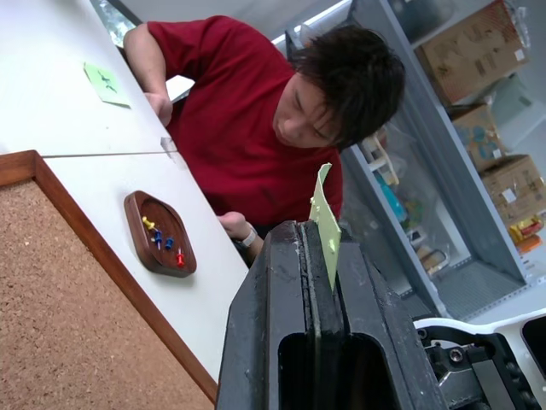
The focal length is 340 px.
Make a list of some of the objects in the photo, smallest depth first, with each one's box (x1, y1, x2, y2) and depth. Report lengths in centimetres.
- cork board: [0, 180, 213, 410]; 18.2 cm
- brown wooden tray: [124, 190, 197, 278]; 34.4 cm
- white wristwatch: [237, 224, 257, 249]; 76.1 cm
- cardboard box: [416, 0, 527, 105]; 91.2 cm
- cardboard box: [482, 155, 546, 226]; 101.7 cm

